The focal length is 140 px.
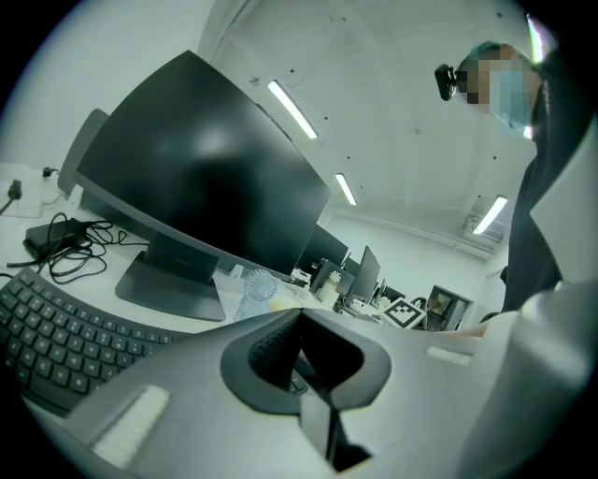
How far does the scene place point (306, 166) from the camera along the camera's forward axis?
358mm

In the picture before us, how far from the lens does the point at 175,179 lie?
17.9cm

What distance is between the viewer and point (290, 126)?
2719 millimetres

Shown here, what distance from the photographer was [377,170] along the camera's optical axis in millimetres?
2839

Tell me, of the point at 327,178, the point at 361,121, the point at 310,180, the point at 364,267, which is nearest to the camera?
the point at 310,180

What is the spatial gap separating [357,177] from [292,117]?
2138 mm

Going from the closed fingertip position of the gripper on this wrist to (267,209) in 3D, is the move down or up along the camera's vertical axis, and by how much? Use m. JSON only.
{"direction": "up", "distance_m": 0.123}

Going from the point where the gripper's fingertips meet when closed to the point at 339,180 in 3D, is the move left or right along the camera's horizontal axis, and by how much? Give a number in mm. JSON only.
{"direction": "right", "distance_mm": 959}

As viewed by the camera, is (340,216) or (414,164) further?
(340,216)

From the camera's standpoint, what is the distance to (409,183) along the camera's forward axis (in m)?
2.578

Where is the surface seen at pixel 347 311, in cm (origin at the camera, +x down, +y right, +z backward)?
(46.6, 31.6, -83.2)

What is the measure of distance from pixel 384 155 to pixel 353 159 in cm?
73.2

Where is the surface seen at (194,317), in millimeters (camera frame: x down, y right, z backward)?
(142, -188, -203)

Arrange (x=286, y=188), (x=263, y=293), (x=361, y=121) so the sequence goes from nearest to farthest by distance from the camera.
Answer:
(x=263, y=293)
(x=286, y=188)
(x=361, y=121)

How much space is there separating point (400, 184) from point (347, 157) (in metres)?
1.417

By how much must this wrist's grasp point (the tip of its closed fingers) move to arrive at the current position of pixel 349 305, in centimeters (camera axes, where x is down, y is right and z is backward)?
(47.0, 40.0, -91.1)

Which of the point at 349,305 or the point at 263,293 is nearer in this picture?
the point at 263,293

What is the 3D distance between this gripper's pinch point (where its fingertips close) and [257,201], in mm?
248

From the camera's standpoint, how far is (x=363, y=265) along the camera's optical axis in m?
0.798

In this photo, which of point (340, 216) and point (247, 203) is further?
point (340, 216)

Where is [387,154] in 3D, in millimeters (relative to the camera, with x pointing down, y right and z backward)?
(-1701, 1786, -2313)

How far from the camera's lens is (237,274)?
501 mm

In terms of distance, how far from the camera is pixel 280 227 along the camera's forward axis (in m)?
0.352

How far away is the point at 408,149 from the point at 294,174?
116.17 inches

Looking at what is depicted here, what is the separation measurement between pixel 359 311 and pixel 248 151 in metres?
1.298

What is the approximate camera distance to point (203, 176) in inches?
8.25

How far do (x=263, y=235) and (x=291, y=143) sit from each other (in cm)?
24.0
